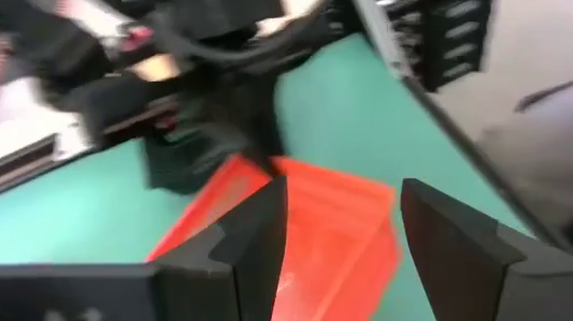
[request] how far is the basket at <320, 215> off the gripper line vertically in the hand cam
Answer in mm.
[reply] Just 69 millimeters down.
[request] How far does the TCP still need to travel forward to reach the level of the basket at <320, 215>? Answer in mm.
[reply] Approximately 92 millimeters.
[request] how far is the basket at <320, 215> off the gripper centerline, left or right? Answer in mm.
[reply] My estimate is 6 millimeters to the left.
